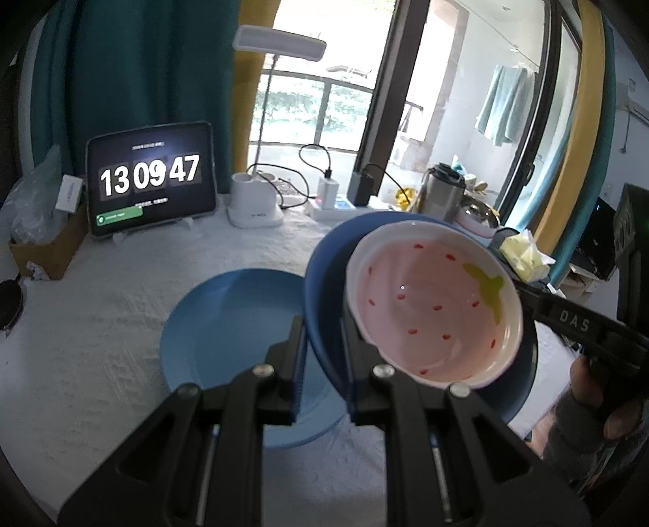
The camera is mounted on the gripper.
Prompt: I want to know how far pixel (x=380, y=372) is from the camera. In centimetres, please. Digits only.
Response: 7.6

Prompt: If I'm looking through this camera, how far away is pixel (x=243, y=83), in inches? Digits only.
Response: 13.1

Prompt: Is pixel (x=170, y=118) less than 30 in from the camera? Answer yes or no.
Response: yes

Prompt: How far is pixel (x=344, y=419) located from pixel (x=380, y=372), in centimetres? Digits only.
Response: 16.9

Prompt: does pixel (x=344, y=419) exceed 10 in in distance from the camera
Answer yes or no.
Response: no

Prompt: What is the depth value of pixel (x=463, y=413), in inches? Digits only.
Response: 2.2

